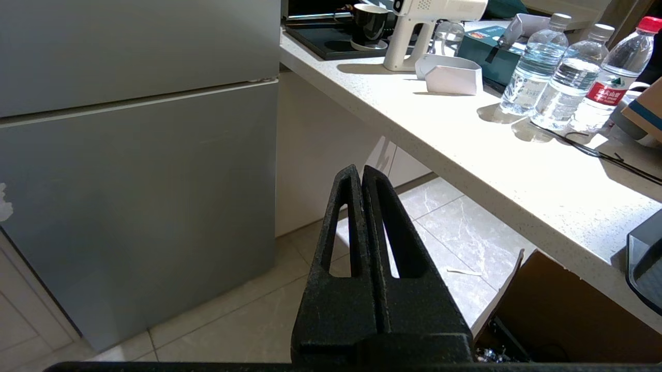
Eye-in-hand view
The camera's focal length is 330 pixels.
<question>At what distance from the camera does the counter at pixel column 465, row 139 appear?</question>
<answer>It's 23.5 in away.</answer>
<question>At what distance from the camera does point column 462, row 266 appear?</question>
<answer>It's 56.2 in away.</answer>
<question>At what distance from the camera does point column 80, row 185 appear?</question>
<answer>It's 26.8 in away.</answer>
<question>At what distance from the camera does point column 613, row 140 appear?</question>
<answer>It's 26.4 in away.</answer>
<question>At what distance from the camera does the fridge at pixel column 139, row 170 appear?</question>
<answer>It's 29.1 in away.</answer>
